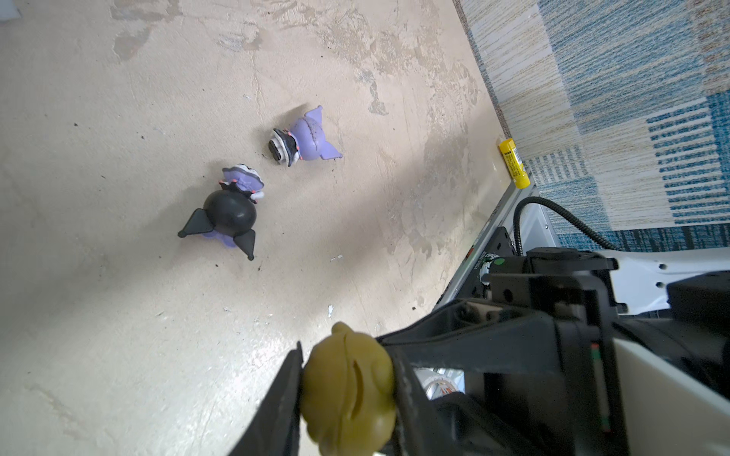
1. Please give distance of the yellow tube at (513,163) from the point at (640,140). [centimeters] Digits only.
19.4
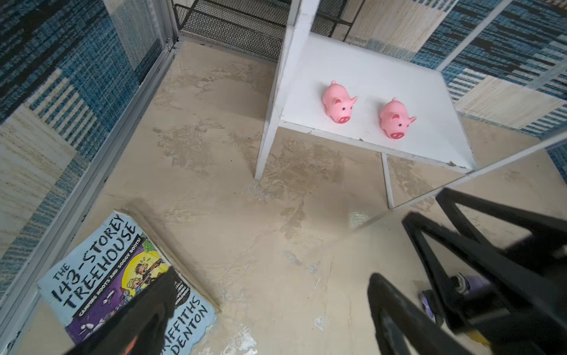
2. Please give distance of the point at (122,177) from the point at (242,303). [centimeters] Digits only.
27.5
